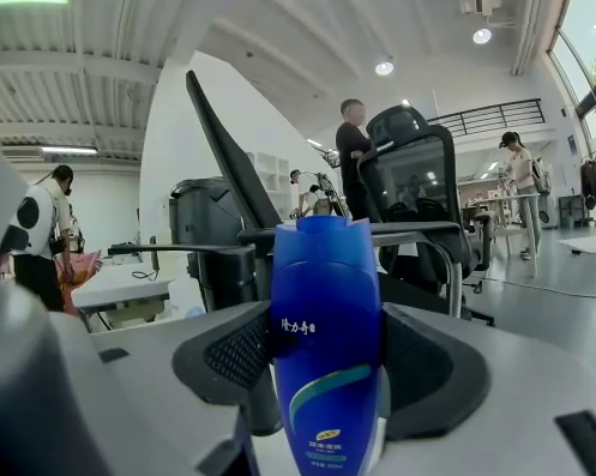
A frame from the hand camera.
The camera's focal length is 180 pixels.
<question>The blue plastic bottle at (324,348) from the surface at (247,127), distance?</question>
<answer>334.8 cm</answer>
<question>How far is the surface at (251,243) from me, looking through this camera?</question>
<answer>22.8 cm</answer>
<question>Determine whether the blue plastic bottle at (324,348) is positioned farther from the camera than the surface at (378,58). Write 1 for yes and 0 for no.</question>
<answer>0</answer>
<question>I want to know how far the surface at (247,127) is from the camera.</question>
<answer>271.4 cm</answer>
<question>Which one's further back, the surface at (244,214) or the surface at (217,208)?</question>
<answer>the surface at (217,208)</answer>
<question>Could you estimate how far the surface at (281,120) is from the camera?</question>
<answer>334.4 cm</answer>
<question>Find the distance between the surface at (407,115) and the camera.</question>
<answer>57.5 cm</answer>
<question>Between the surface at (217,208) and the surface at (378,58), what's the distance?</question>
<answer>679.2 cm</answer>
